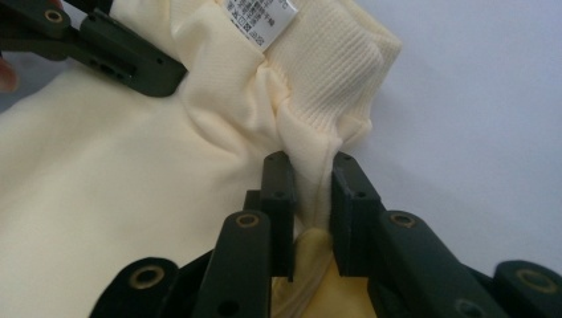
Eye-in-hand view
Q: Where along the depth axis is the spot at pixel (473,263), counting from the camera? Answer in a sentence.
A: The z-distance from the camera to the spot at pixel (473,263) is 0.101 metres.
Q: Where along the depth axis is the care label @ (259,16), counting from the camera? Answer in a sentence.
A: The z-distance from the camera to the care label @ (259,16) is 0.090 metres.
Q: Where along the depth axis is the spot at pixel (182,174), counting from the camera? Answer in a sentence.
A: The z-distance from the camera to the spot at pixel (182,174) is 0.114 metres.
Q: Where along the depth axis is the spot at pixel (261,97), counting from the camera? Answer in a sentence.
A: The z-distance from the camera to the spot at pixel (261,97) is 0.094 metres.
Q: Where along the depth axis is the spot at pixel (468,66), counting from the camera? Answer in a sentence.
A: The z-distance from the camera to the spot at pixel (468,66) is 0.128 metres.
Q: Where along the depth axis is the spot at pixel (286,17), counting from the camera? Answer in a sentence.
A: The z-distance from the camera to the spot at pixel (286,17) is 0.086 metres.
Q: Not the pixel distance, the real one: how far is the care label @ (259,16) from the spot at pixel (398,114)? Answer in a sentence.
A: The vector from the care label @ (259,16) to the spot at pixel (398,114) has a length of 0.073 metres.
